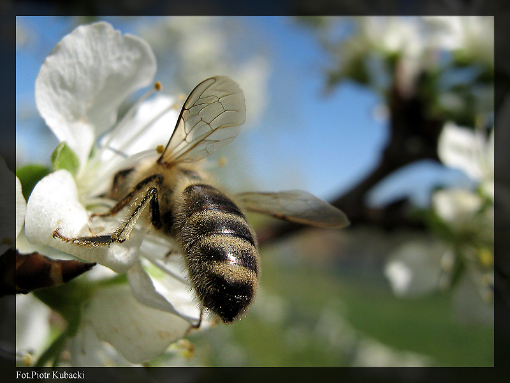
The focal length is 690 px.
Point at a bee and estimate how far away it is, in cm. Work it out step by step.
Pixel: (206, 203)
Endpoints: (183, 104), (247, 306)
Span in the image = √((247 − 183)² + (306 − 104)²) = 212 px
Physical span ≈ 1.2 cm
Depth = focal length × physical span / span in the image = 690 × 1.2 / 212 = 3.9 cm
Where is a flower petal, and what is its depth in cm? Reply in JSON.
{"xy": [91, 82], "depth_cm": 4.1}
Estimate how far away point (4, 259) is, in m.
0.035
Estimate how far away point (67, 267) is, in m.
0.034
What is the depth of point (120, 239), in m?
0.035
